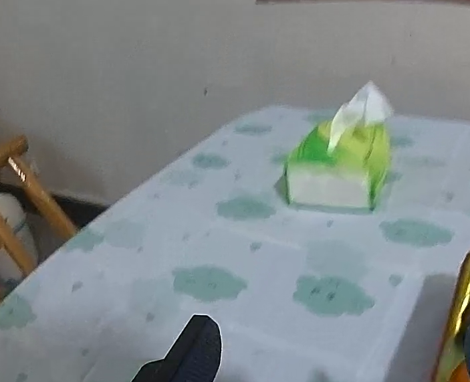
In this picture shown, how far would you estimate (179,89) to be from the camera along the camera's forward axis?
3.831 feet

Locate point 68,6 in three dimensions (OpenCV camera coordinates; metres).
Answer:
(-0.623, -0.634, 1.274)

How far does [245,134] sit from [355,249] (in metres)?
0.349

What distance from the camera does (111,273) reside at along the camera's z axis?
1.249 feet

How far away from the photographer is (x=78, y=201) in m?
1.725

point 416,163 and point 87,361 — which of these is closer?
point 87,361

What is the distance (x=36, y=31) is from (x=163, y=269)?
1.467m

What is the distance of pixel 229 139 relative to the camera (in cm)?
65.0

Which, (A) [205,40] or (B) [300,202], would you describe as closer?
(B) [300,202]

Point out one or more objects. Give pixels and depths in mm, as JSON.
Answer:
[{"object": "cloud-patterned tablecloth", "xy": [272, 268], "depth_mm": 353}, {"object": "green tissue box", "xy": [339, 170], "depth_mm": 404}]

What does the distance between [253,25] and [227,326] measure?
2.758ft

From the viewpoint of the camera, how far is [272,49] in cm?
96.7

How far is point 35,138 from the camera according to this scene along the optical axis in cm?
171.8

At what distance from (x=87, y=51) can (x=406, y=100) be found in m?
1.052

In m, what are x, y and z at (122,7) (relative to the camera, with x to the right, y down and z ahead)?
(-0.373, -0.553, 1.154)

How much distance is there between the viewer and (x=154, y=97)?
48.53 inches

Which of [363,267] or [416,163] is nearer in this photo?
[363,267]

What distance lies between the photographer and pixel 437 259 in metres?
0.324
